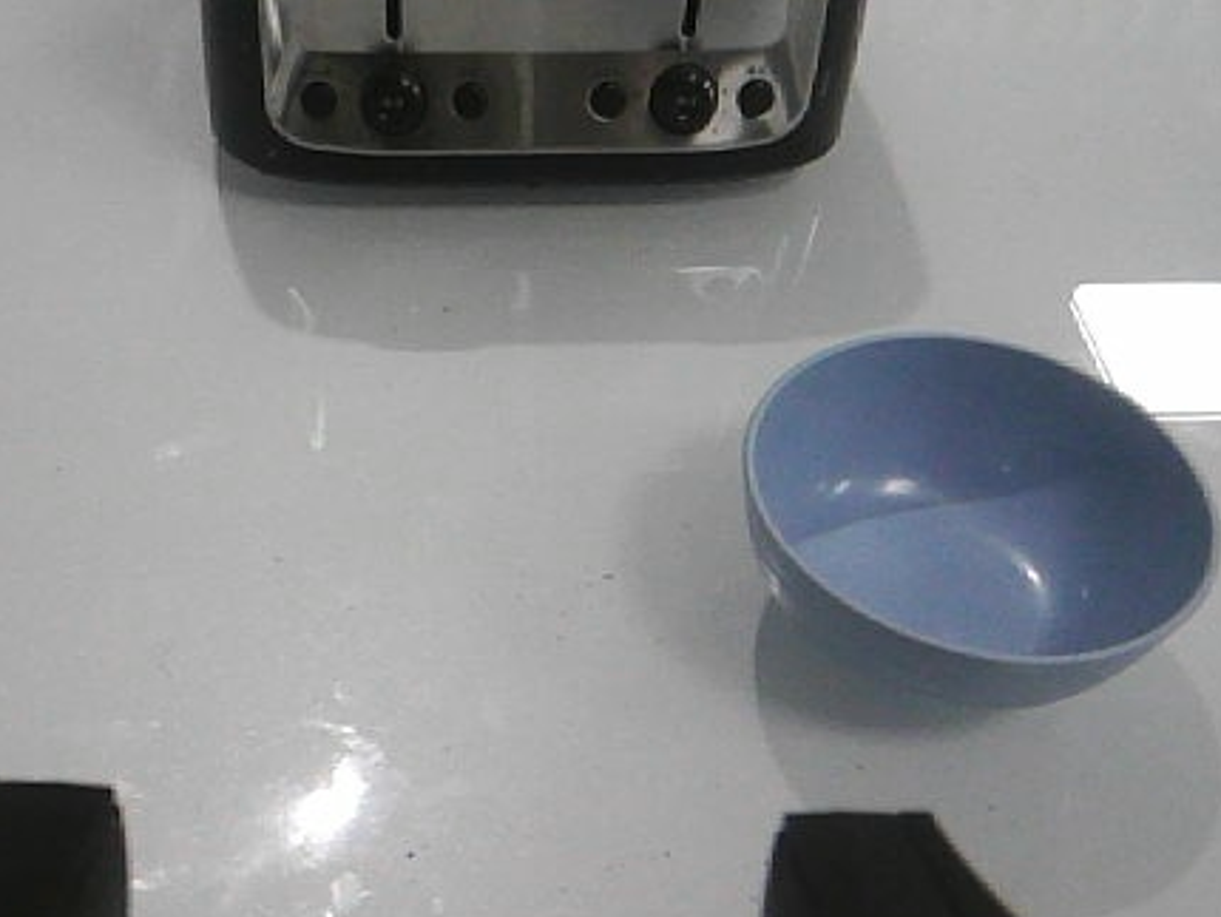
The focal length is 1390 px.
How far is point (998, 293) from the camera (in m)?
0.563
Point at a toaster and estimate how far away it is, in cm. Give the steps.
Pixel: (356, 63)
Edge pixels: (208, 65), (850, 65)
Apparent size = 850 - 208 = 642 px
Physical size: about 25.8 cm
Depth = focal length * physical size / apparent size = 1390 * 25.8 / 642 = 55.9 cm
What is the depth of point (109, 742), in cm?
41.0
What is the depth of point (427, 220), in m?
0.587
